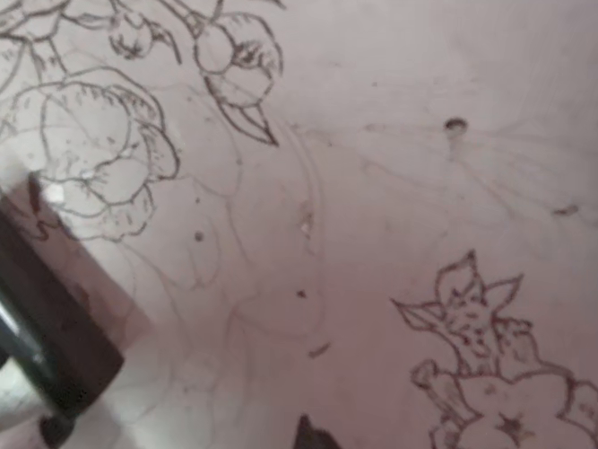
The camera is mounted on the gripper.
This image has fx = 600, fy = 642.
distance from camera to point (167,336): 11 centimetres
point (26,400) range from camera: 11 centimetres
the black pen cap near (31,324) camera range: 9 centimetres
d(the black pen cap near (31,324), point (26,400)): 2 centimetres
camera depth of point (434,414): 11 centimetres
